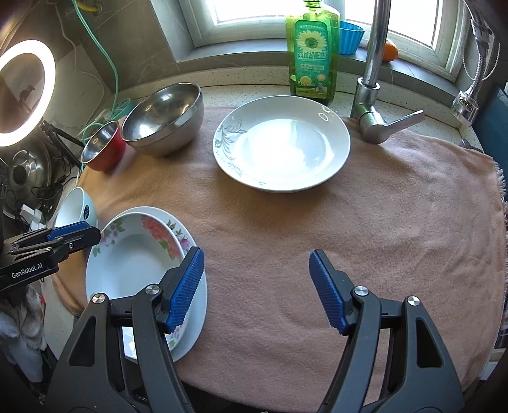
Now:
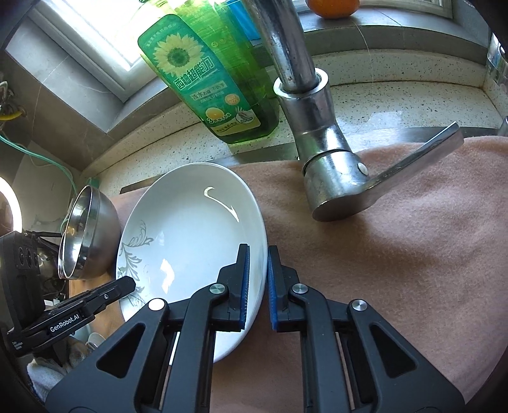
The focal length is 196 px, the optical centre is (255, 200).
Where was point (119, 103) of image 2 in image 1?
[192, 46]
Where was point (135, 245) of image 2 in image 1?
[230, 131]
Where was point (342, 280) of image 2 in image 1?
[373, 166]
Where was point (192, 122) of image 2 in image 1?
[263, 82]
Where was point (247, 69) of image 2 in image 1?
[333, 67]
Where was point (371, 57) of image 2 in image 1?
[391, 88]
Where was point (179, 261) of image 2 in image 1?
[273, 145]
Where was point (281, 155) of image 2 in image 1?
hidden
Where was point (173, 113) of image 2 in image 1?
[255, 70]
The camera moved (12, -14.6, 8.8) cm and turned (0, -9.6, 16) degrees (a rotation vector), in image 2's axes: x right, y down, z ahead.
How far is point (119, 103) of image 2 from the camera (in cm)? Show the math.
In image 1: (192, 46)
Lens distortion: too large to triangulate
Estimated depth ≈ 37.5 cm
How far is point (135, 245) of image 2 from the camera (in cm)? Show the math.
In image 1: (230, 131)
Lens distortion: too large to triangulate
Estimated depth ≈ 18.8 cm
